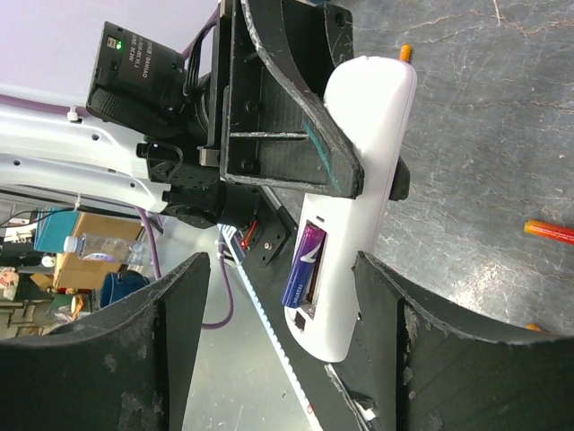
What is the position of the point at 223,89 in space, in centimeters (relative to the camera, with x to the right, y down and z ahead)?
(-3.4, -6.9, 19.0)

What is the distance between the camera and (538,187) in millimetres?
266

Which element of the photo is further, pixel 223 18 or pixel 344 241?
pixel 223 18

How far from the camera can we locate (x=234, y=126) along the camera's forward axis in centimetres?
18.0

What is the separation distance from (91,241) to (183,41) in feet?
1.50

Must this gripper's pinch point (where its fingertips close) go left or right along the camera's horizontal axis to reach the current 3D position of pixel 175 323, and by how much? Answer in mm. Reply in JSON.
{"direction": "left", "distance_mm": 30}

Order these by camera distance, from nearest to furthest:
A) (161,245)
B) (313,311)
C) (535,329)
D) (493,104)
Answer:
1. (313,311)
2. (535,329)
3. (493,104)
4. (161,245)

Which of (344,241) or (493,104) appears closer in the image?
(344,241)

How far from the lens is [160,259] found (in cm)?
78.9

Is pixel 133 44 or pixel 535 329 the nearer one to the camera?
pixel 133 44

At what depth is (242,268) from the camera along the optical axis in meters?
0.54

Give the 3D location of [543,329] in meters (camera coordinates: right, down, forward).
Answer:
(0.183, 0.080, 0.247)

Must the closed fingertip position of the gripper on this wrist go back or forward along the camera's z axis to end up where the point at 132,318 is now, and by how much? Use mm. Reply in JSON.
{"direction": "back", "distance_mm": 69}

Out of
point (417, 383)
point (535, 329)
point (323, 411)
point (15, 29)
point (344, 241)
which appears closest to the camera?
point (417, 383)

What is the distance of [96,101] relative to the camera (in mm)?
222

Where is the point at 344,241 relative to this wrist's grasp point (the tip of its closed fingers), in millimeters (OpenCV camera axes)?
(28, -8, 0)

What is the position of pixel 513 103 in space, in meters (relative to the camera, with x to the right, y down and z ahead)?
(0.191, -0.094, 0.290)

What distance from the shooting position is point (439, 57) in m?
0.35

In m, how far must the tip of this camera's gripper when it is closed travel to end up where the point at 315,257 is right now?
0.03

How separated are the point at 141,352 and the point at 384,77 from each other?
0.397 feet

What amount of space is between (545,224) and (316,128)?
21.0cm

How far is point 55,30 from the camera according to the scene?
545mm

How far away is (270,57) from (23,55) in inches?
23.13

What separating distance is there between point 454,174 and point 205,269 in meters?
0.26

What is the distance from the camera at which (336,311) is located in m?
0.16

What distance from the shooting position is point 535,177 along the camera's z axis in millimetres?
268

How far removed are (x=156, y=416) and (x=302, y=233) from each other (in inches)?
4.09
